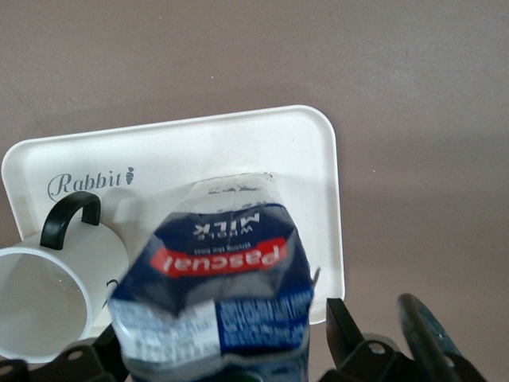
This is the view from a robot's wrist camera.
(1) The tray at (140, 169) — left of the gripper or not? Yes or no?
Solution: Yes
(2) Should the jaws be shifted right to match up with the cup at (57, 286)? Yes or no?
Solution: No
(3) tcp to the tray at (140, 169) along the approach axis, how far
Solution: 135 mm
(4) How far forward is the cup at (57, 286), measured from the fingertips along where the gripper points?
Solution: 130 mm
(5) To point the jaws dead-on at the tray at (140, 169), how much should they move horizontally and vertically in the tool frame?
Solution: 97 mm to the left, 66 mm up
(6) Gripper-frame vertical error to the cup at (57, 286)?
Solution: 47 mm down
